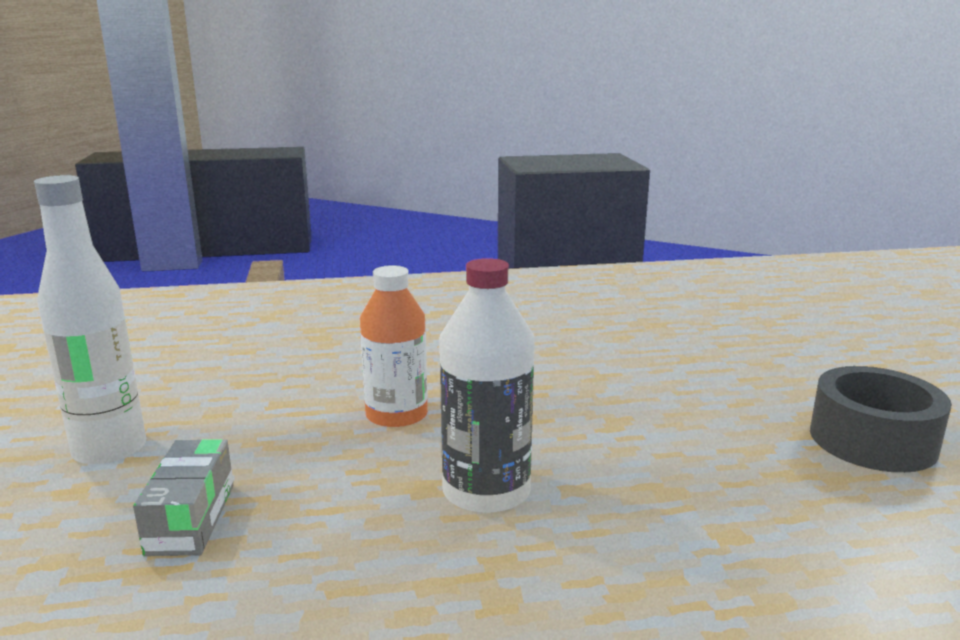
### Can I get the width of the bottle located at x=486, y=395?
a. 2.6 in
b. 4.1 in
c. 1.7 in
a.

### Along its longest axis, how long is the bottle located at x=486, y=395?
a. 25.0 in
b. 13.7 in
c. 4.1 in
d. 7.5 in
d.

